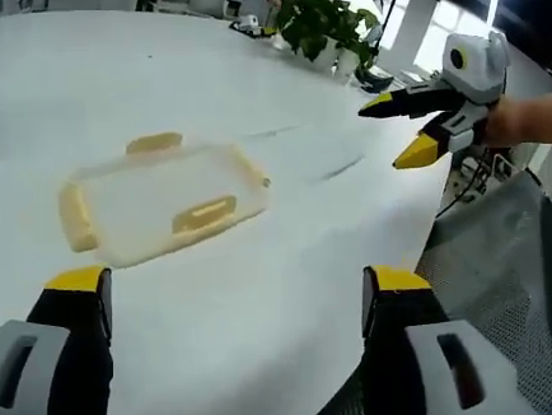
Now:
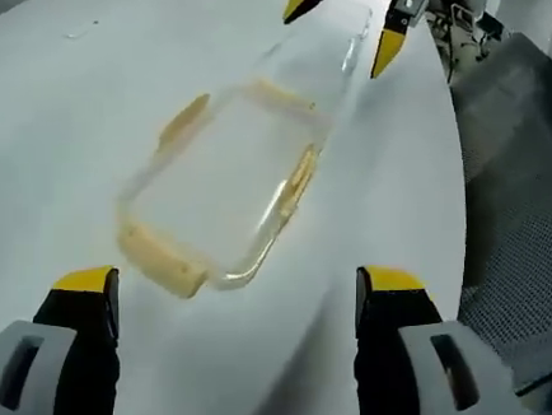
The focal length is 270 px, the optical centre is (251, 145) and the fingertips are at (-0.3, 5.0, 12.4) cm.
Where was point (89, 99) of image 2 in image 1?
[108, 104]
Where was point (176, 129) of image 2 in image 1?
[142, 148]
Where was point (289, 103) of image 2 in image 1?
[246, 172]
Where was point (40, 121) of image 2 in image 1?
[65, 99]
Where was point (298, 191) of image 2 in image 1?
[202, 229]
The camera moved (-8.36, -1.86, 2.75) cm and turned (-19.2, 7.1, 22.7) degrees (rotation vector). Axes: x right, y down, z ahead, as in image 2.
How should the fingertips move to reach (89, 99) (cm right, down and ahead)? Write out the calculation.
Same point in image 1: (108, 104)
Lens distortion: significant, but it mostly cancels in the depth
Corrected for the turn = (108, 104) rotated by (19.2, -7.1, -22.7) degrees = (24, 77)
Parallax in x = 24 − 89 = -65 px
Pixels from centre = 24 − 251 = -227 px
Depth = (focal length × move right − pixels from centre × move ahead) ÷ parallax = (270 × (-8.36) − (-227) × 2.75) ÷ (-65) = (-2257.2 − (-624.25)) ÷ (-65) = -1632.95 ÷ (-65) = 25.1 cm
Right of the camera ≈ -17.5 cm
Down from the camera ≈ -4.9 cm
From the fingertips = (right, down, depth) − fingertips = (-17.5, -4.9, 25.1) − (-0.3, 5.0, 12.4) = (-17.2, -9.9, 12.7) cm
Between the fingers? no
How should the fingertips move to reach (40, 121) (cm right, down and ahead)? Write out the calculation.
Same point in image 1: (65, 99)
Lens distortion: significant, but it mostly cancels in the depth
Corrected for the turn = (65, 99) rotated by (19.2, -7.1, -22.7) degrees = (-29, 91)
Parallax in x = -29 − 40 = -69 px
Pixels from centre = -29 − 251 = -280 px
Depth = (focal length × move right − pixels from centre × move ahead) ÷ parallax = (270 × (-8.36) − (-280) × 2.75) ÷ (-69) = (-2257.2 − (-770)) ÷ (-69) = -1487.2 ÷ (-69) = 21.6 cm
Right of the camera ≈ -22.0 cm
Down from the camera ≈ -2.5 cm
From the fingertips = (right, down, depth) − fingertips = (-22.0, -2.5, 21.6) − (-0.3, 5.0, 12.4) = (-21.7, -7.5, 9.2) cm
Between the fingers? no
